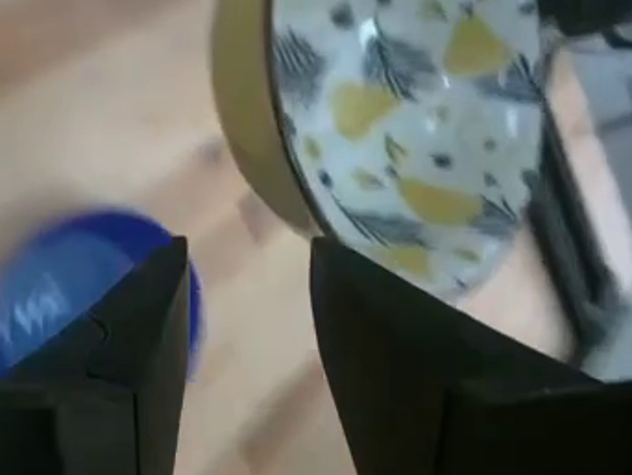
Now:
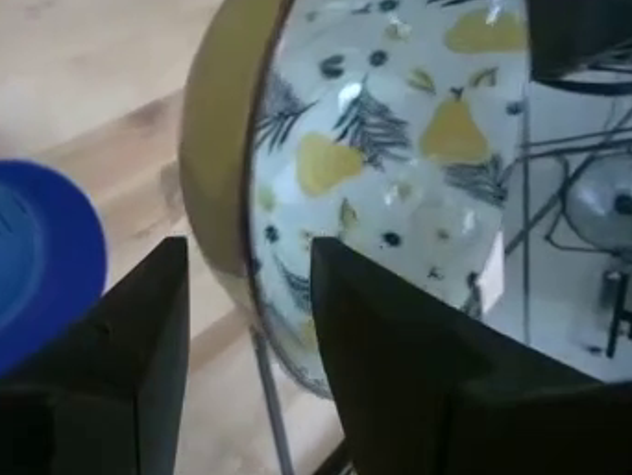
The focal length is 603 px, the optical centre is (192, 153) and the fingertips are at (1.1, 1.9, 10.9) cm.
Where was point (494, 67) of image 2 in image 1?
out of view
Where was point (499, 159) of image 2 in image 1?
[526, 58]
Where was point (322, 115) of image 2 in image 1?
[345, 63]
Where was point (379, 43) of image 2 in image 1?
out of view
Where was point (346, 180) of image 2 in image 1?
[384, 117]
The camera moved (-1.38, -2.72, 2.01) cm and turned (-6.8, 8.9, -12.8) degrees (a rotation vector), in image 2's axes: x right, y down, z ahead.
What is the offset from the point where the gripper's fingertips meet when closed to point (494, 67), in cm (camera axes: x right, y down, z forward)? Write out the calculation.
Same point in image 1: out of view, so can't triangulate
Depth ≈ 17.0 cm
Right of the camera = (x - centre x) · depth / focal length = (494 - 192) · 17.0 / 603 = 8.5 cm
Down from the camera = (y - centre y) · depth / focal length = (67 - 153) · 17.0 / 603 = -2.4 cm
From the fingertips = (right, down, depth) - fingertips = (8.5, -2.4, 17.0) - (1.1, 1.9, 10.9) = (7.4, -4.3, 6.1) cm
Between the fingers? no
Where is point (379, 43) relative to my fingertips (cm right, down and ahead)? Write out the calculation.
Same point in image 1: out of view, so can't triangulate
Depth ≈ 16.9 cm
Right of the camera = (x - centre x) · depth / focal length = (379 - 192) · 16.9 / 603 = 5.2 cm
Down from the camera = (y - centre y) · depth / focal length = (43 - 153) · 16.9 / 603 = -3.1 cm
From the fingertips = (right, down, depth) - fingertips = (5.2, -3.1, 16.9) - (1.1, 1.9, 10.9) = (4.1, -5.0, 6.0) cm
Between the fingers? no
